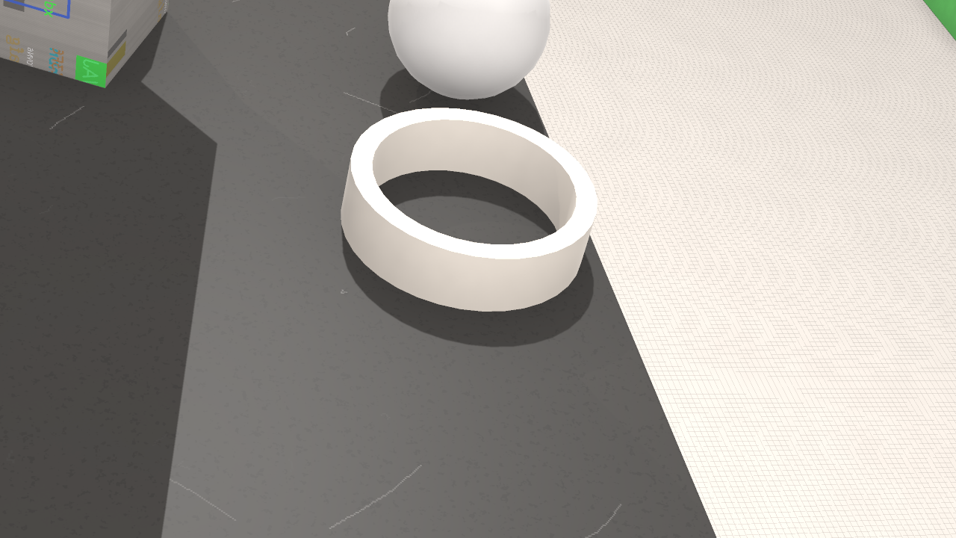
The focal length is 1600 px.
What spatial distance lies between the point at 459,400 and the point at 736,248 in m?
1.747

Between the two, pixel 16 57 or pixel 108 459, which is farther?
pixel 16 57

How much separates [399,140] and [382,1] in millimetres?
137

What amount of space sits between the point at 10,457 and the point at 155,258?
0.105 meters

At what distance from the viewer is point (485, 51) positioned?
24.68 inches

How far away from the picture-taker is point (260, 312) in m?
0.538

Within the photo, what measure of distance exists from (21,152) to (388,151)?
0.134 meters

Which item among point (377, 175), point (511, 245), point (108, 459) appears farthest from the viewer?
point (377, 175)

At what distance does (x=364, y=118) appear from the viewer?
0.642m

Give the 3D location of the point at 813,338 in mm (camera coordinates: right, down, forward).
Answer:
(443, 92, 2104)

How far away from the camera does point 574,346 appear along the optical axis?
55.8 cm

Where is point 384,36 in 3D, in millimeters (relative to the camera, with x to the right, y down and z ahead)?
(-41, -101, 695)

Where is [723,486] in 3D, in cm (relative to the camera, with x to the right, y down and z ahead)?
(28.4, 25.2, 184.9)

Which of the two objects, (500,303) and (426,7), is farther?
(426,7)

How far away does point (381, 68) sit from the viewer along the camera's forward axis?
67.4 cm

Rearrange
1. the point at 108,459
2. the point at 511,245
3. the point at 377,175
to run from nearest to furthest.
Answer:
1. the point at 108,459
2. the point at 511,245
3. the point at 377,175

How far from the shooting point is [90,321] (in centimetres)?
51.8

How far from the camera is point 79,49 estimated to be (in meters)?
0.612

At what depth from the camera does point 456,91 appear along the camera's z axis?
0.644m

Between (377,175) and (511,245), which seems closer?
(511,245)

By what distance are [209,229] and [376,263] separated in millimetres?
61

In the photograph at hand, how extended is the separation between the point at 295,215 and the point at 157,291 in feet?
0.224

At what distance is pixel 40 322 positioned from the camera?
51.3 centimetres
